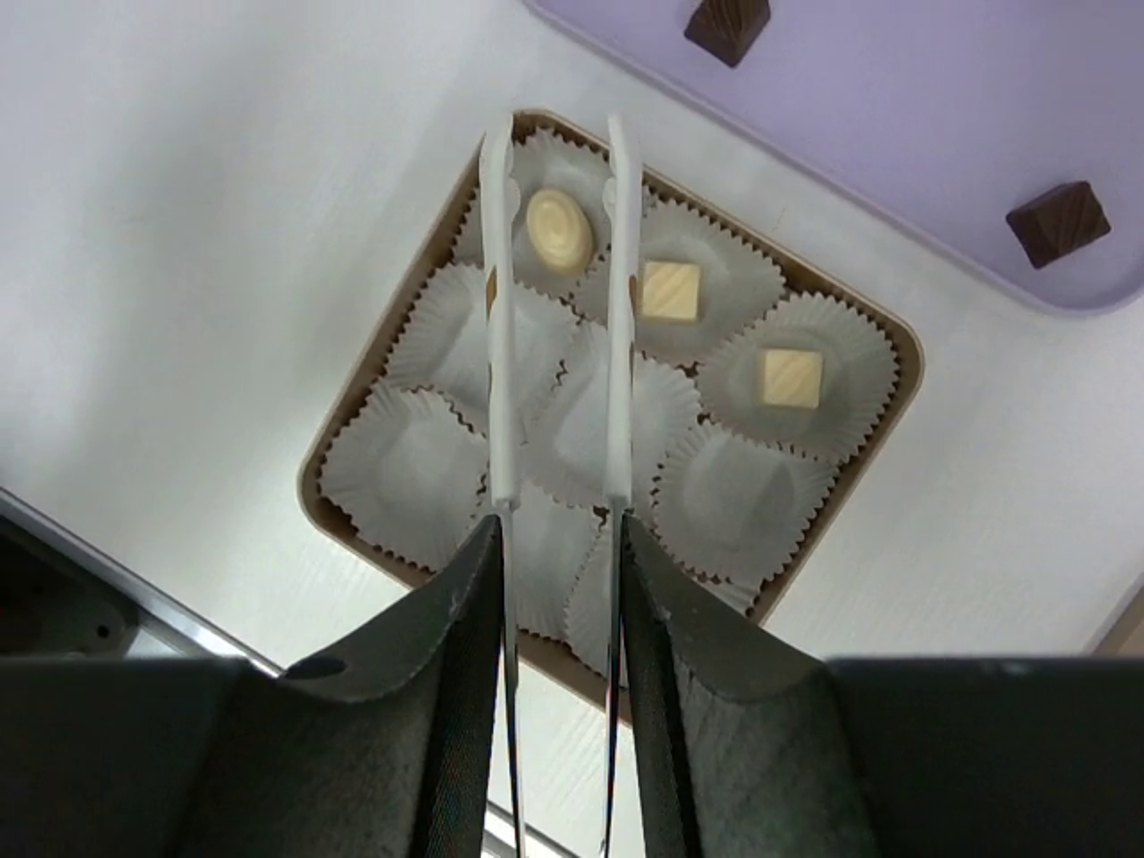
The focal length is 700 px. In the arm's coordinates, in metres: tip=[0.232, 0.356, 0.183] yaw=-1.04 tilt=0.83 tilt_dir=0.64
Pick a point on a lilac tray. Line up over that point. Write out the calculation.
Lilac tray: pixel (942, 111)
Going straight down, the gripper lands at: (603, 464)
Error right in the image ~ 0.143 m
Error up in the image ~ 0.148 m
Image right, in the arm's axes = (cos(yaw), sin(yaw)) = (cos(-1.04), sin(-1.04)) = (0.506, -0.862)
Image up, in the arm's axes = (-sin(yaw), cos(yaw)) = (0.862, 0.506)
Move = error right * image right + error up * image up = 0.143 * (0.506, -0.862) + 0.148 * (0.862, 0.506) = (0.200, -0.048) m
Target = tip + move = (0.232, 0.356) + (0.200, -0.048) = (0.432, 0.308) m
Length of the move = sqrt(0.200**2 + (-0.048)**2) = 0.206 m
Already lined up (within 0.02 m)? 0.206 >= 0.02, so no
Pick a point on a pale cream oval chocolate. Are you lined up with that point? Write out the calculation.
Pale cream oval chocolate: pixel (558, 224)
Going straight down, the gripper lands at: (603, 464)
Error right in the image ~ -0.018 m
Error up in the image ~ 0.101 m
Image right, in the arm's axes = (cos(yaw), sin(yaw)) = (cos(-1.04), sin(-1.04)) = (0.506, -0.862)
Image up, in the arm's axes = (-sin(yaw), cos(yaw)) = (0.862, 0.506)
Move = error right * image right + error up * image up = -0.018 * (0.506, -0.862) + 0.101 * (0.862, 0.506) = (0.078, 0.067) m
Target = tip + move = (0.232, 0.356) + (0.078, 0.067) = (0.310, 0.423) m
Length of the move = sqrt(0.078**2 + 0.067**2) = 0.103 m
Lined up (within 0.02 m)? 0.103 >= 0.02, so no
